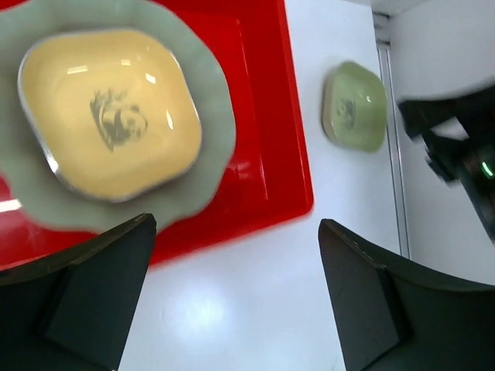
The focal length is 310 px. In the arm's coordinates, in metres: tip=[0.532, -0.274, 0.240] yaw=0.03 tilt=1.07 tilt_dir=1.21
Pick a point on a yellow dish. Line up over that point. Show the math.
Yellow dish: pixel (107, 100)
Where the gripper would land: (129, 213)
Offset right in the image ≈ -0.032 m
Offset up in the image ≈ 0.111 m
Image right, in the arm's axes = (cos(yaw), sin(yaw)) = (cos(0.03), sin(0.03)) = (1.000, 0.030)
Image up, in the arm's axes = (-sin(yaw), cos(yaw)) = (-0.030, 1.000)
Move = offset right * image right + offset up * image up = -0.032 * (1.000, 0.030) + 0.111 * (-0.030, 1.000) = (-0.035, 0.110) m
Target = tip + move = (0.532, -0.274) + (-0.035, 0.110) = (0.497, -0.164) m
Distance to move = sqrt((-0.035)^2 + 0.110^2) = 0.115 m
Lined up before moving (within 0.02 m)? 0.115 >= 0.02, so no
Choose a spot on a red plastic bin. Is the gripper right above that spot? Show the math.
Red plastic bin: pixel (265, 191)
Where the gripper would land: (129, 213)
Offset right in the image ≈ 0.181 m
Offset up in the image ≈ 0.031 m
Image right, in the arm's axes = (cos(yaw), sin(yaw)) = (cos(0.03), sin(0.03)) = (1.000, 0.030)
Image up, in the arm's axes = (-sin(yaw), cos(yaw)) = (-0.030, 1.000)
Move = offset right * image right + offset up * image up = 0.181 * (1.000, 0.030) + 0.031 * (-0.030, 1.000) = (0.180, 0.036) m
Target = tip + move = (0.532, -0.274) + (0.180, 0.036) = (0.712, -0.238) m
Distance to move = sqrt(0.180^2 + 0.036^2) = 0.184 m
Lined up (within 0.02 m)? 0.184 >= 0.02, so no
